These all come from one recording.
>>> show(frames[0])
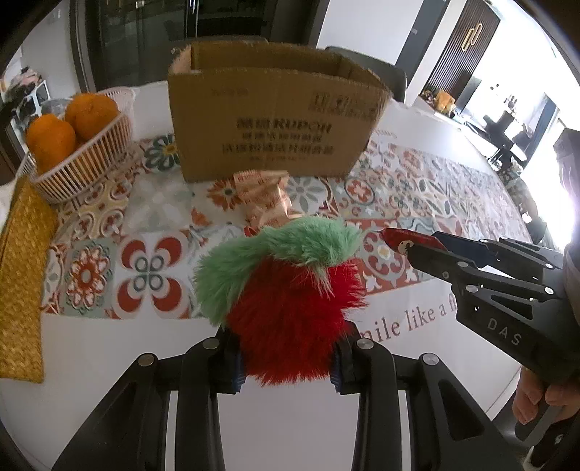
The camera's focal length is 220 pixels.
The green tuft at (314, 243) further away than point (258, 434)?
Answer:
no
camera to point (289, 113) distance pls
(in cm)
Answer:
20 cm
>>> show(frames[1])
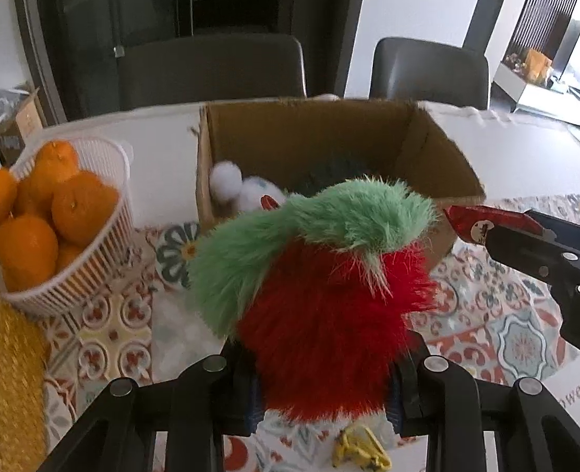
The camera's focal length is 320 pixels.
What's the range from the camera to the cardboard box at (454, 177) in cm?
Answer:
27 cm
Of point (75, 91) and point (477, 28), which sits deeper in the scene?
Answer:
point (477, 28)
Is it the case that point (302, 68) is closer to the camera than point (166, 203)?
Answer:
no
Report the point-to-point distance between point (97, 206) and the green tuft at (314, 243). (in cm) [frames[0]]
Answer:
31 cm
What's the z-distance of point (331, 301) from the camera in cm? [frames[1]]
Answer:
7 cm
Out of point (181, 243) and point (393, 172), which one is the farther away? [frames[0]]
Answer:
point (393, 172)
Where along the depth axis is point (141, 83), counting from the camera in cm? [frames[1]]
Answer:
52 cm
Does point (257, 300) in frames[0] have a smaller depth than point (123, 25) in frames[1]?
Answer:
yes
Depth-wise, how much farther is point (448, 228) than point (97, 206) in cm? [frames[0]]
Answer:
10 cm
